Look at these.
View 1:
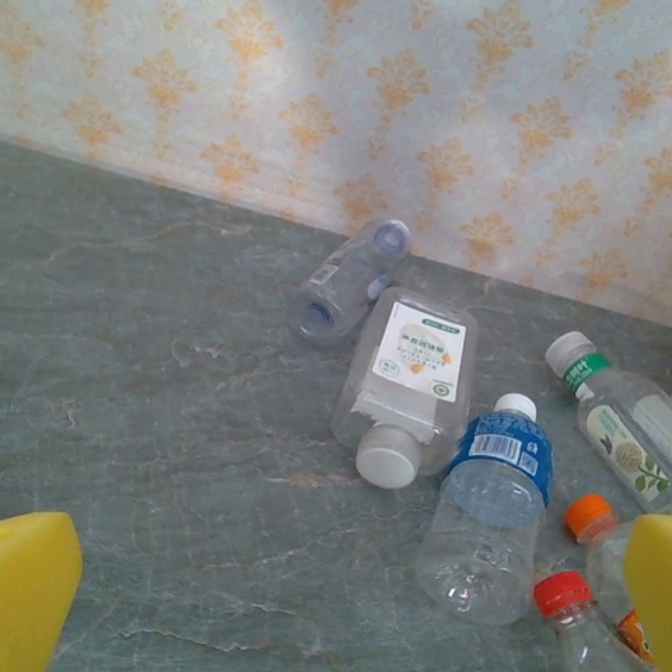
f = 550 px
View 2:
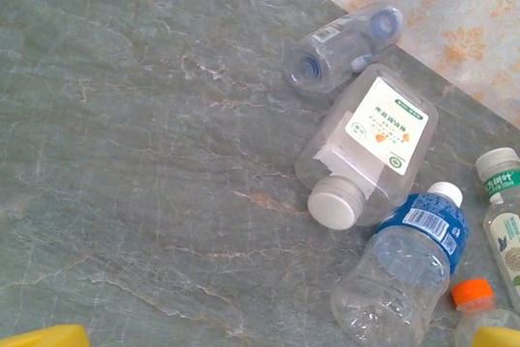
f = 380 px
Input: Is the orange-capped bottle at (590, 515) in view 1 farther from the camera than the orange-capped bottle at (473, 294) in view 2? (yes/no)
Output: yes
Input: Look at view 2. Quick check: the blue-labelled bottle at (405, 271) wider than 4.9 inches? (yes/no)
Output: no
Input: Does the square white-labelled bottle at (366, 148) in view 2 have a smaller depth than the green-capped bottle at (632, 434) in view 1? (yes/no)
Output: yes
